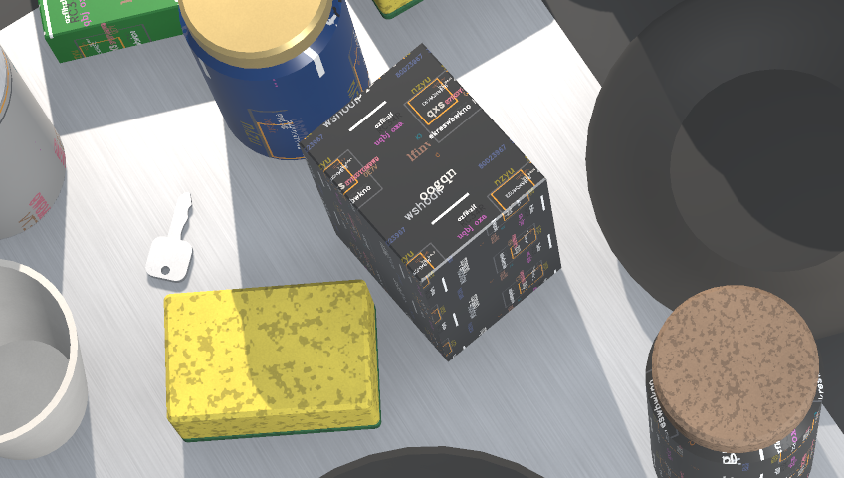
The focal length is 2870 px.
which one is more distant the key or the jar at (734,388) the key
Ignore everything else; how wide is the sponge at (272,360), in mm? approximately 89 millimetres
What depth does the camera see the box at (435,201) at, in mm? approximately 1123 millimetres
